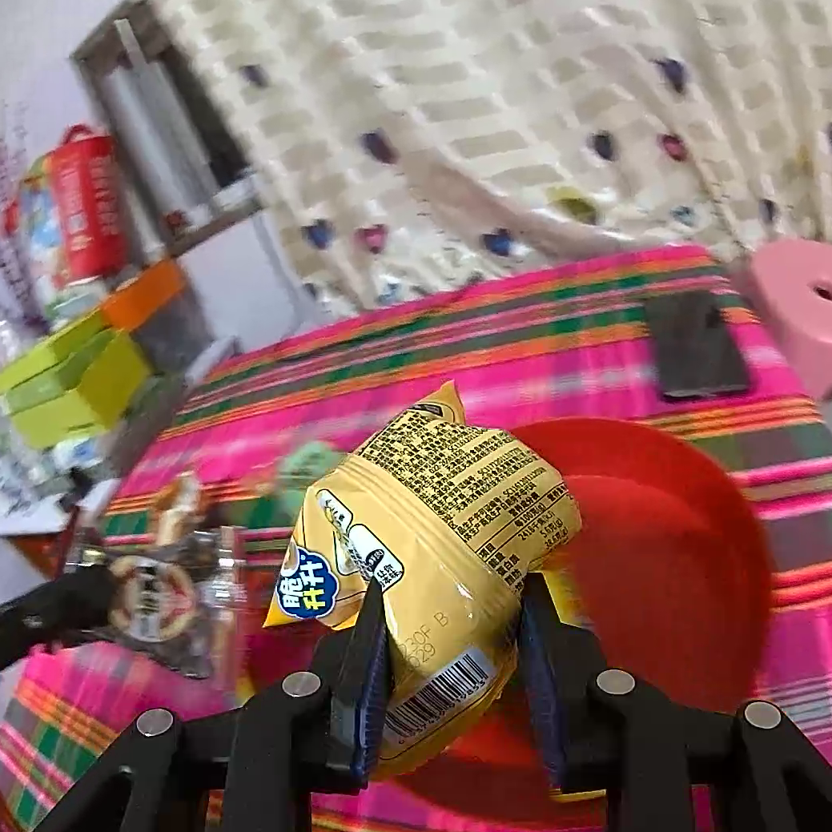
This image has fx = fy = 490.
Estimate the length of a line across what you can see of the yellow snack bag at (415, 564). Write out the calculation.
True span ≈ 7.0 cm
Edges: (333, 467), (510, 677)
Apparent span = √((510 - 333)² + (677 - 467)²) = 275 px
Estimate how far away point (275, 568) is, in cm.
35.3
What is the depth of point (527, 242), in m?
0.64
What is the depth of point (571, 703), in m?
0.07
